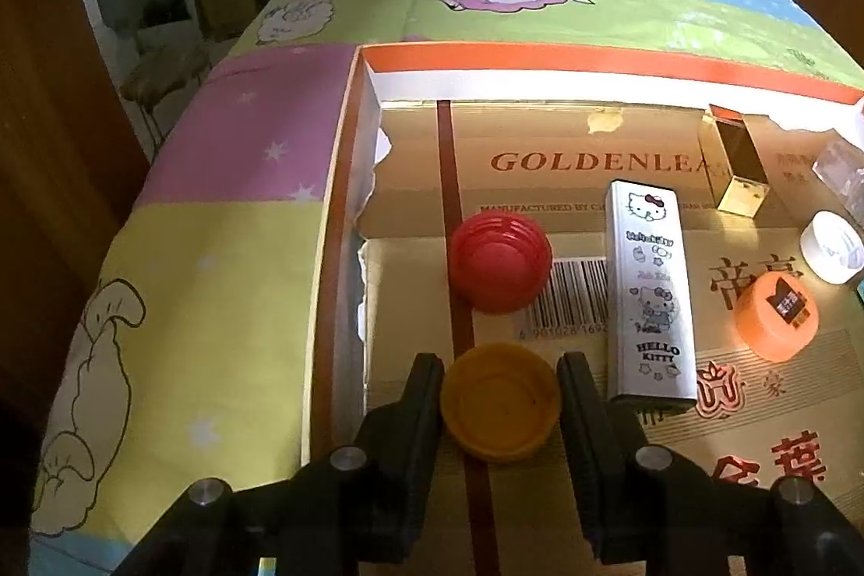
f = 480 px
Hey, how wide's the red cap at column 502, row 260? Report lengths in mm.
about 31 mm
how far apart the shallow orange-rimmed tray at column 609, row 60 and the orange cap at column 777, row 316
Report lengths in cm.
about 13.5 cm
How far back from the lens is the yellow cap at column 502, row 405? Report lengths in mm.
about 117 mm
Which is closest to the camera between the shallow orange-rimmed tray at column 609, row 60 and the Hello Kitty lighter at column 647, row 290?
the Hello Kitty lighter
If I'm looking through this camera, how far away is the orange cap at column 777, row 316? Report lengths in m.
about 0.137 m
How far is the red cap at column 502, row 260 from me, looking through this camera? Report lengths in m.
about 0.142 m
